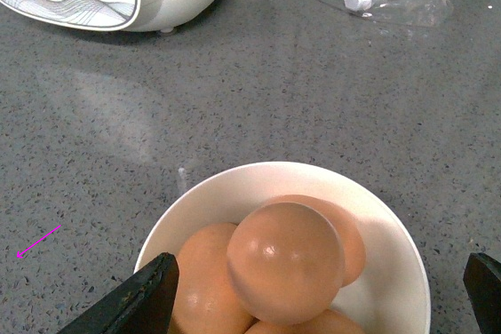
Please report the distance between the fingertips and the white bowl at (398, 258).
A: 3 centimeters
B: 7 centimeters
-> B
